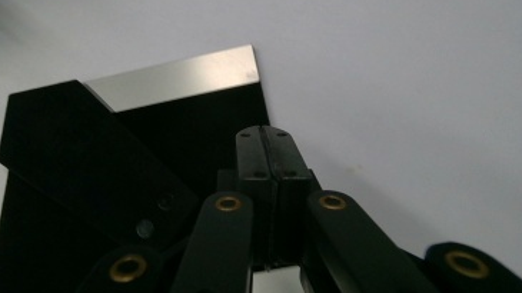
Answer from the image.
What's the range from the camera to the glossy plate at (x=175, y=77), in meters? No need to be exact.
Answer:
0.20 m
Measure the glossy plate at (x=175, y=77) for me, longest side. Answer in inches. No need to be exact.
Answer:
4 in
